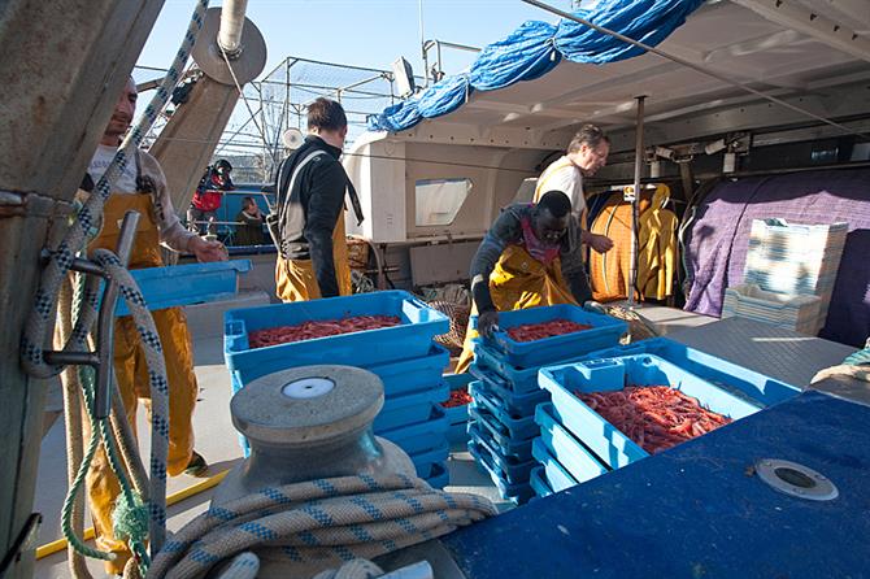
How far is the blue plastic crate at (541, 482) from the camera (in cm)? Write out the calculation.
Edge pixels: (534, 466), (546, 496)
Physical span ≈ 14.6 cm
Apparent span = sqrt((546 - 534)^2 + (496 - 466)^2) = 32 px
Focal length ≈ 430 px
Distance = focal length * physical span / apparent span = 430 * 14.6 / 32 = 196.2 cm
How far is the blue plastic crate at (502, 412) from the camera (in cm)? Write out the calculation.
Edge pixels: (470, 382), (548, 401)
Physical span ≈ 38.9 cm
Apparent span = sqrt((548 - 470)^2 + (401 - 382)^2) = 80 px
Distance = focal length * physical span / apparent span = 430 * 38.9 / 80 = 209.1 cm
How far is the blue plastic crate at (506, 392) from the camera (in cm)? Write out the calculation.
Edge pixels: (472, 381), (549, 396)
Physical span ≈ 37.4 cm
Apparent span = sqrt((549 - 472)^2 + (396 - 381)^2) = 78 px
Distance = focal length * physical span / apparent span = 430 * 37.4 / 78 = 206.2 cm
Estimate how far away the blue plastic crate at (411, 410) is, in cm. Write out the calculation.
Edge pixels: (375, 420), (448, 398)
Physical span ≈ 34.0 cm
Apparent span = sqrt((448 - 375)^2 + (420 - 398)^2) = 76 px
Distance = focal length * physical span / apparent span = 430 * 34.0 / 76 = 192.4 cm
